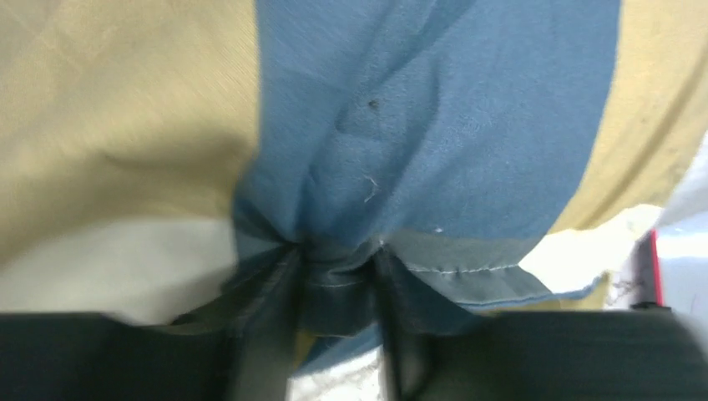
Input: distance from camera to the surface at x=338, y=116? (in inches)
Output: The surface at x=338, y=116 sits about 4.9 inches away.
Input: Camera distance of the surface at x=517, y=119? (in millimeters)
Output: Depth: 157 millimeters.
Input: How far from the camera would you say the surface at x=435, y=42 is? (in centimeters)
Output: It's 12.7 centimeters away.
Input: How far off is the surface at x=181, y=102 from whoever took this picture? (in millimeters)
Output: The depth is 104 millimeters.
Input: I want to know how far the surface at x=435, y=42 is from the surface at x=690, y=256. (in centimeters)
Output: About 58.3 centimeters.
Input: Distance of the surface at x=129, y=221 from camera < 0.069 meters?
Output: No.
